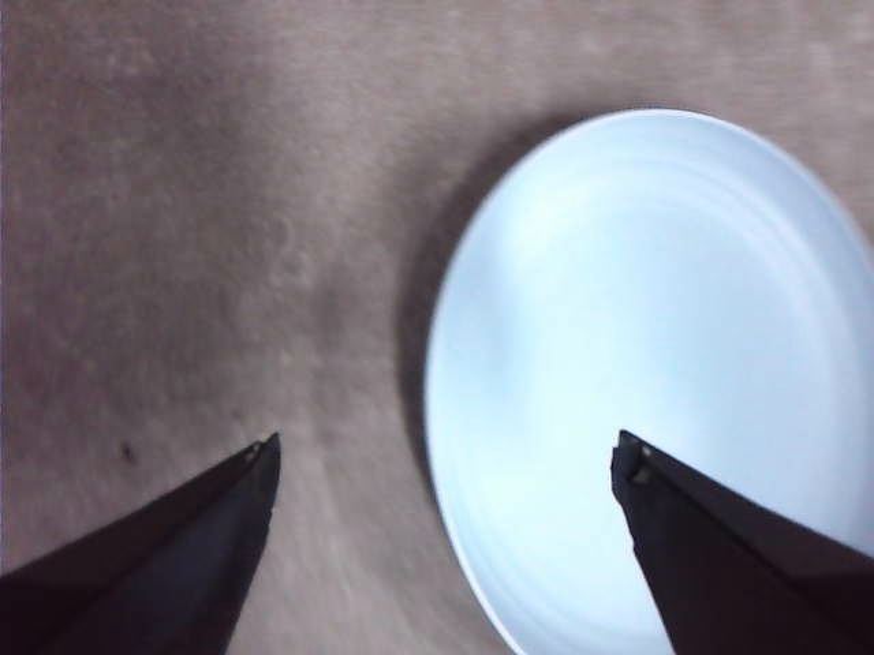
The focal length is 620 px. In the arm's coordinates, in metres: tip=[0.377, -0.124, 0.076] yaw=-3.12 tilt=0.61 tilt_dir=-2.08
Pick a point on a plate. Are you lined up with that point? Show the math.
Plate: pixel (660, 280)
Going straight down, the gripper lands at: (376, 446)
Offset right in the picture ≈ 0.108 m
Offset up in the picture ≈ 0.061 m
Picture right, in the arm's axes = (cos(yaw), sin(yaw)) = (cos(-3.12), sin(-3.12)) = (-1.000, -0.022)
Picture up, in the arm's axes = (-sin(yaw), cos(yaw)) = (0.022, -1.000)
Move = offset right · picture right + offset up · picture up = 0.108 · (-1.000, -0.022) + 0.061 · (0.022, -1.000) = (-0.107, -0.063) m
Target = tip + move = (0.377, -0.124) + (-0.107, -0.063) = (0.270, -0.187) m
Distance to move = √((-0.107)² + (-0.063)²) = 0.124 m
Lined up (within 0.02 m)? 0.124 ≥ 0.02, so no
